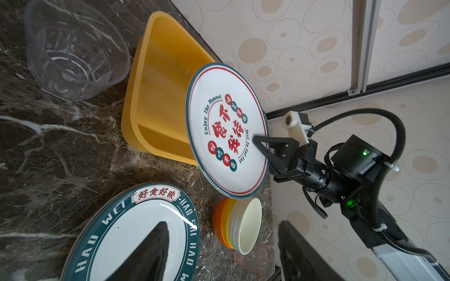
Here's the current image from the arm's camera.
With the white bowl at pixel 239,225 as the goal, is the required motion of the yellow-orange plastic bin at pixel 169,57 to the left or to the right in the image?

Right.

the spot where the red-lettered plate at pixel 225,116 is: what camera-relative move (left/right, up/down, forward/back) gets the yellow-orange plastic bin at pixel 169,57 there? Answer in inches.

Right 4.9 in, down 5.5 in, back 3.8 in.

